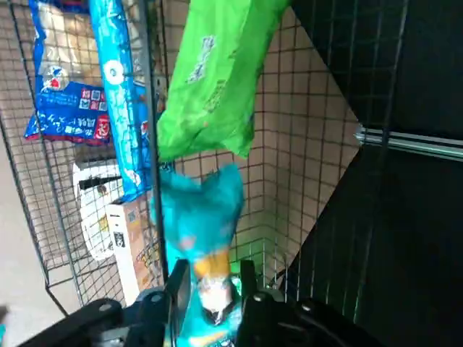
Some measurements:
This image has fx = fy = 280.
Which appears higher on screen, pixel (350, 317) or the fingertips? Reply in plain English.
The fingertips are higher in the 2D image.

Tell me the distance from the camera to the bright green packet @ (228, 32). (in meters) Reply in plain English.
Depth: 0.132 metres.

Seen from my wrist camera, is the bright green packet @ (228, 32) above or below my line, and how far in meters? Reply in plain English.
Approximately 0.124 metres up.

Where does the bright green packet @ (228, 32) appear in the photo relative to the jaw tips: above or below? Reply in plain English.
In the photo, the bright green packet @ (228, 32) is above the jaw tips.

